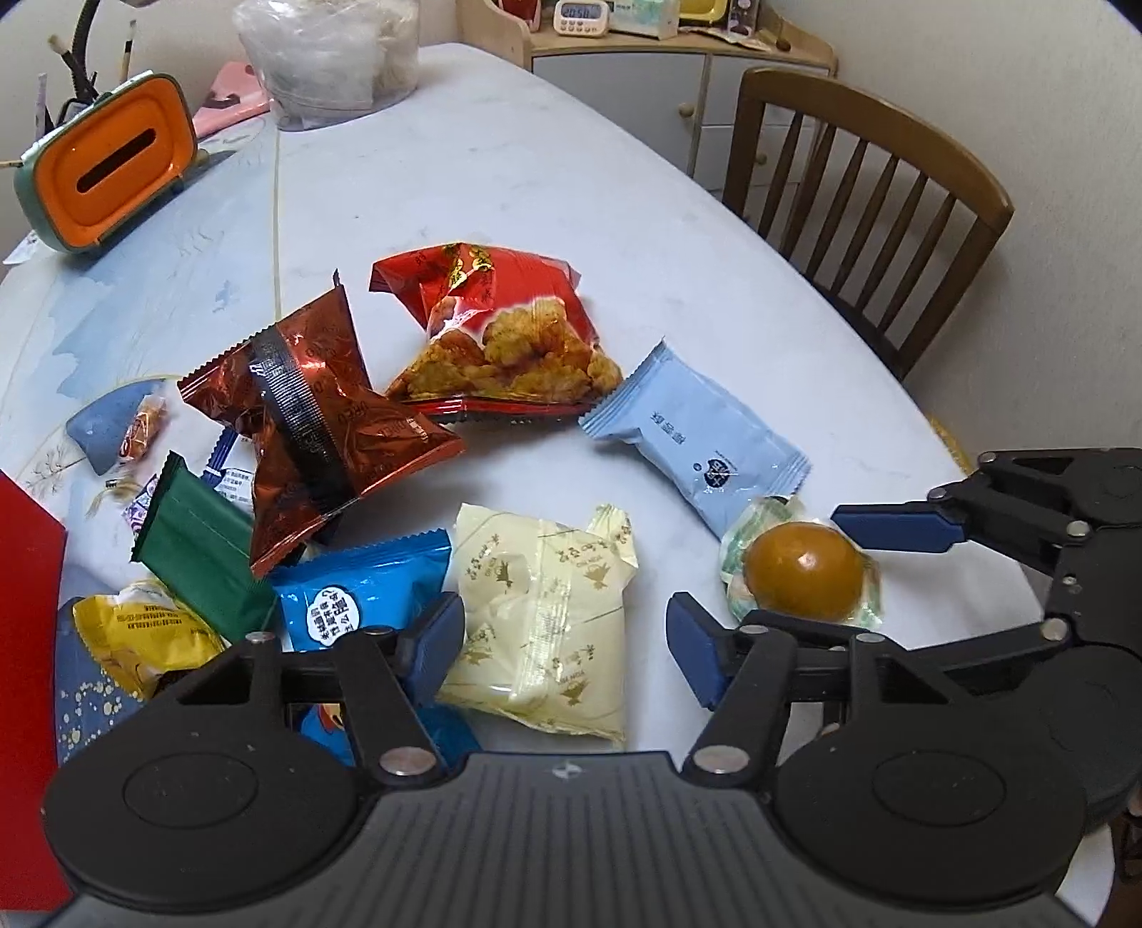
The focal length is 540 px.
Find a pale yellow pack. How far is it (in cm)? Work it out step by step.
Pixel: (542, 607)
Endpoints: (530, 728), (546, 519)
Span in pixels = sqrt((546 - 530)**2 + (728 - 519)**2) = 210 px
Real span ~ 6.3 cm
Distance = focal length * real span / span in pixels = 540 * 6.3 / 210 = 16.2 cm
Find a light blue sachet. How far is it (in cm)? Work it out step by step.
Pixel: (696, 435)
Endpoints: (621, 385), (764, 496)
Span in pixels = sqrt((764 - 621)**2 + (496 - 385)**2) = 181 px
Real span ~ 7.3 cm
Distance = focal length * real span / span in pixels = 540 * 7.3 / 181 = 21.8 cm
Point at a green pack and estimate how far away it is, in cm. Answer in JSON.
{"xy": [192, 536], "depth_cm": 17.6}
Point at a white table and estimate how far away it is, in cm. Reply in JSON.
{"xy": [571, 178], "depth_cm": 35.4}
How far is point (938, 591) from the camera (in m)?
0.19
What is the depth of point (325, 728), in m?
0.13
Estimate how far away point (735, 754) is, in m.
0.06
